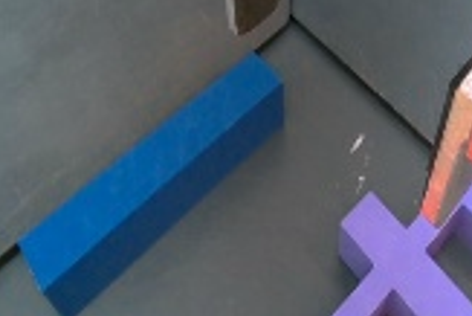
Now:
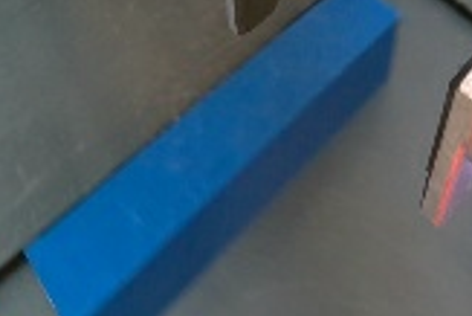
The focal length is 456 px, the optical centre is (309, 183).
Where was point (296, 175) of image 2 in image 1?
[207, 194]
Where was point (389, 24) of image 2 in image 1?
[273, 88]
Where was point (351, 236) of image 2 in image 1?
[239, 236]
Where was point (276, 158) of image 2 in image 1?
[186, 183]
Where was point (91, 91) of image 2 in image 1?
[65, 137]
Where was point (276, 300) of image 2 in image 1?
[183, 278]
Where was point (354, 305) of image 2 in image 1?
[234, 282]
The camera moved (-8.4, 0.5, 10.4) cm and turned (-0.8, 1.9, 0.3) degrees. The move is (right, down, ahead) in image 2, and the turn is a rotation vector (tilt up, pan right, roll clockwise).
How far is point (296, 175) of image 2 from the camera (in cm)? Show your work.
Match in image 1: (207, 194)
Lens distortion: small
Without the rotation = (207, 194) rotated by (0.8, -1.9, -0.3) degrees = (191, 188)
Shift in x = 191 - 296 = -105 px
Pixels from centre = 191 - 309 = -118 px
Depth = (focal length × move right - pixels from centre × move ahead) / shift = (456 × (-8.4) - (-118) × 10.4) / (-105) = (-3830.4 - (-1227.2)) / (-105) = -2603.2 / (-105) = 24.8 cm
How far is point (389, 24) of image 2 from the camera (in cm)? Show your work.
Match in image 1: (273, 88)
Lens distortion: small, but non-square pixels can throw off triangulation
Estimated depth ≈ 24.8 cm
